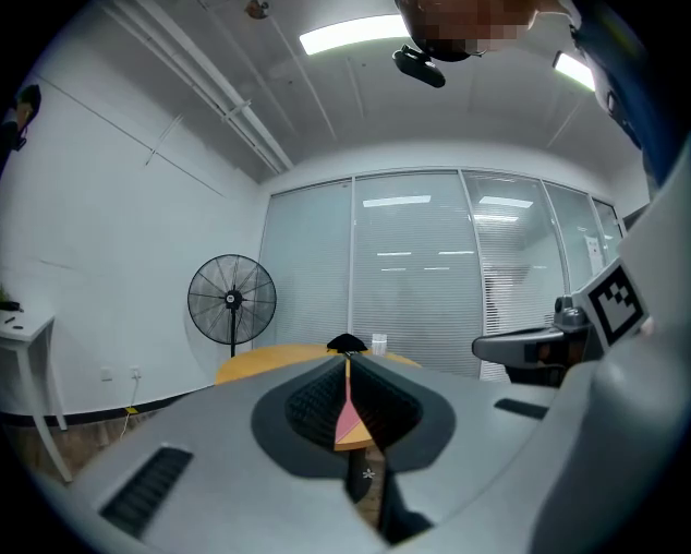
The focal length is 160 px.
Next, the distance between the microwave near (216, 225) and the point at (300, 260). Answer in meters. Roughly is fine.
I can't find the microwave in this picture.
What depth would a depth sensor at the camera report for the point at (410, 179) (meters)? Roughly is fine.
About 1.4 meters
Note to self: check how much farther the point at (301, 181) is from the camera than the standing fan near (231, 301). Answer in meters. Roughly is fine.
About 0.5 meters
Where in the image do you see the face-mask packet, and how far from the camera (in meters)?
I can't tell, because I don't see any face-mask packet.
I want to know how far the table near (268, 364) is from the camera. Answer in meters. Roughly is fine.
About 0.7 meters
